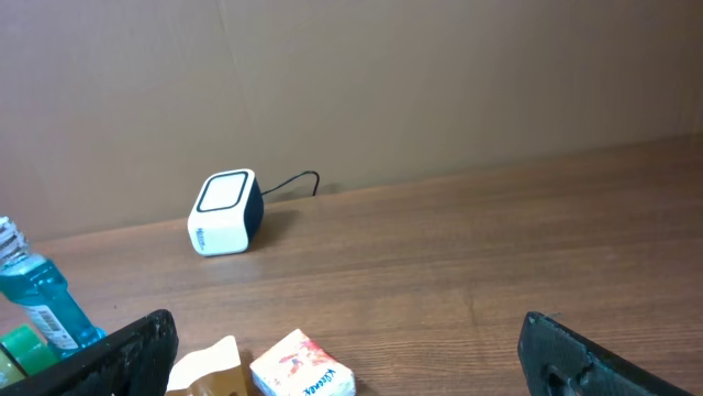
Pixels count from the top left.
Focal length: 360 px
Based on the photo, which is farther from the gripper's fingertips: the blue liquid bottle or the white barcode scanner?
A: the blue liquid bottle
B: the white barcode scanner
B
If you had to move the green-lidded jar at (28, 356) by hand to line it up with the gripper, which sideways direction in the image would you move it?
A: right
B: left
A
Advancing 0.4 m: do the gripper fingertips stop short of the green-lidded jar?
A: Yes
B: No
B
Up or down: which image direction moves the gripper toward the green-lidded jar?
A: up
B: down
B
